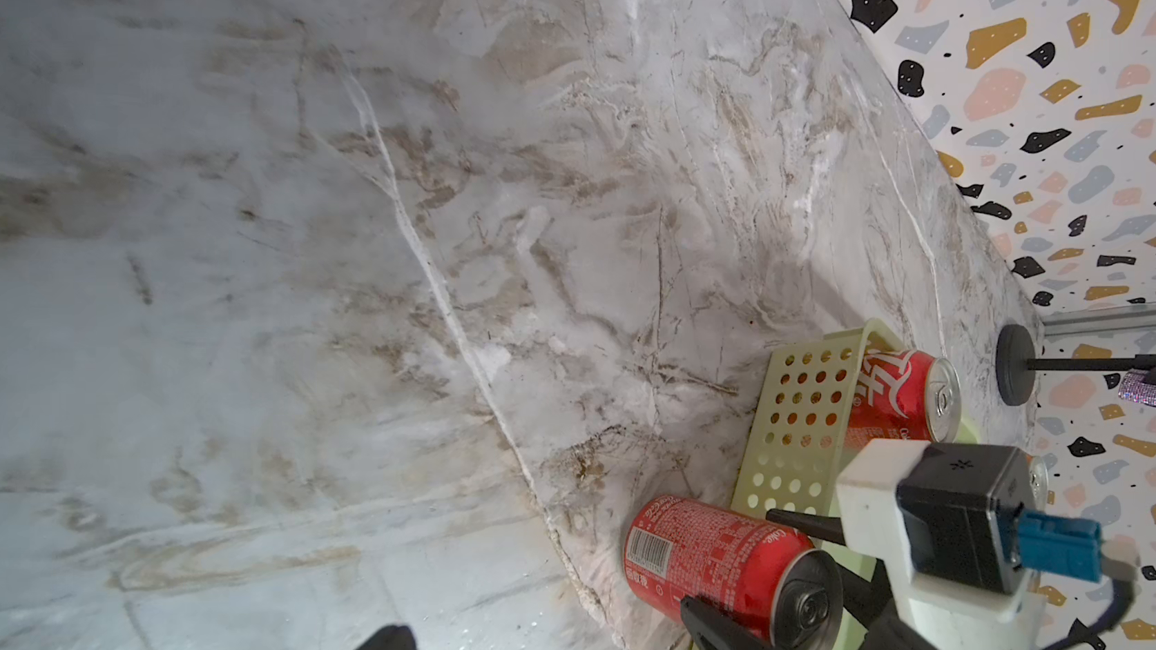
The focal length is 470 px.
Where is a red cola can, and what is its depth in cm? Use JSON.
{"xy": [747, 564], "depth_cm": 22.3}
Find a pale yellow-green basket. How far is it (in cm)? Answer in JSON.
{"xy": [793, 464], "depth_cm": 31.3}
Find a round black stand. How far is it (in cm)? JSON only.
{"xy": [1014, 352], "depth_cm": 65.5}
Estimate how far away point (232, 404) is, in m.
0.19
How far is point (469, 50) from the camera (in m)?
0.24
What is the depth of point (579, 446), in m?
0.28
